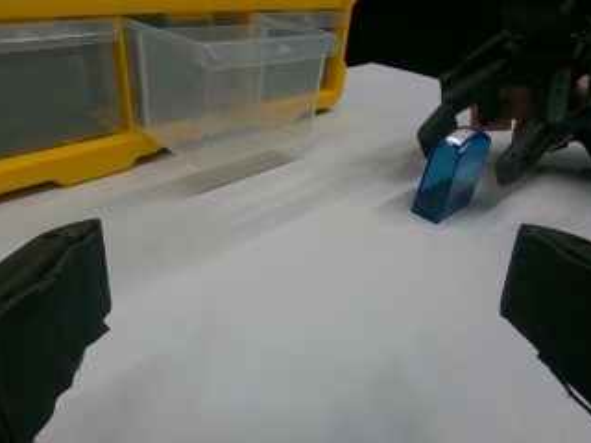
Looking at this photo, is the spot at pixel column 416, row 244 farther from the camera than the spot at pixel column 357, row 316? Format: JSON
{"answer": true}
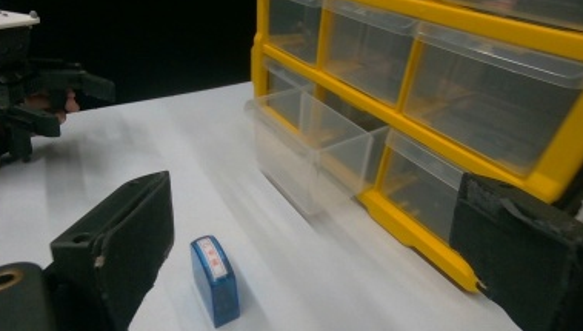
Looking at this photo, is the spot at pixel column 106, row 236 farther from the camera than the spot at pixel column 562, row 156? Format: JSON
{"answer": false}
